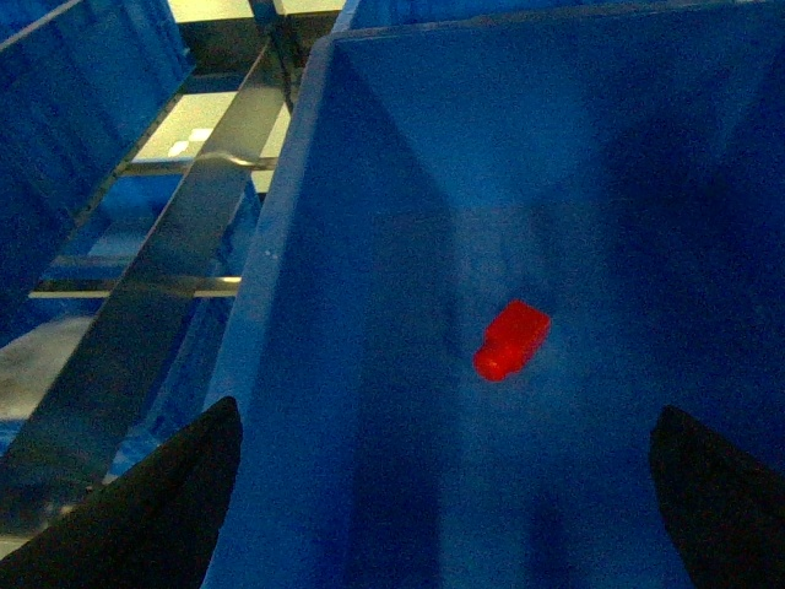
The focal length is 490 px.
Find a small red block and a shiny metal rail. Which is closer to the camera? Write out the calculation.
Small red block: at (510, 340), depth ≈ 34.5 cm
Shiny metal rail: at (160, 308), depth ≈ 45.9 cm
Depths: 34.5 < 45.9
Closer to the camera: small red block
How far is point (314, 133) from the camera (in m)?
0.290
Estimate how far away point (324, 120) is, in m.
0.309
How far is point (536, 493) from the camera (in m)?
0.317
